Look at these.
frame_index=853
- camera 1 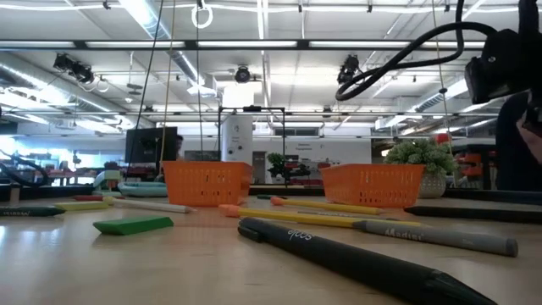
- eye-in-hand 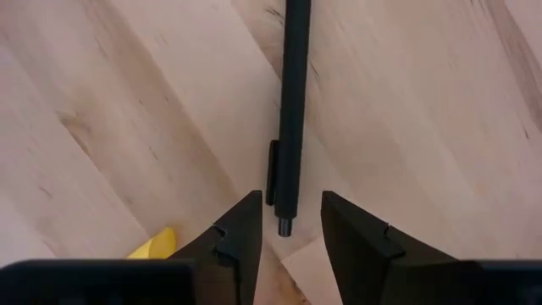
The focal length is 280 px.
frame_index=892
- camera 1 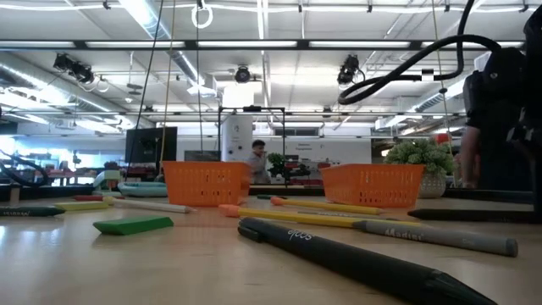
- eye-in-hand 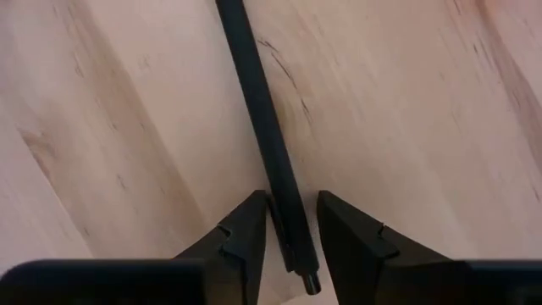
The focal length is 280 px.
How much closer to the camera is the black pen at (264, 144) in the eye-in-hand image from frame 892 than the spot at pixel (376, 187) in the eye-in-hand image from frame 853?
2.8 cm
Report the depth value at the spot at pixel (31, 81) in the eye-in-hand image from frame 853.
11.9 cm
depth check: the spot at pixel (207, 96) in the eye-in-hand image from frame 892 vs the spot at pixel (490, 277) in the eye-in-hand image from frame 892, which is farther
the spot at pixel (207, 96) in the eye-in-hand image from frame 892
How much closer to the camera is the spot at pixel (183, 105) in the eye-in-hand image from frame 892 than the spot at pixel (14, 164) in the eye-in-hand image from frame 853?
2.5 cm
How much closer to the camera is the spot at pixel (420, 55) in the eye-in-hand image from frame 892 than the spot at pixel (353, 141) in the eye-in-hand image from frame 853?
2.1 cm
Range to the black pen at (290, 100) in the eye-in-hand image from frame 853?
11.3 cm
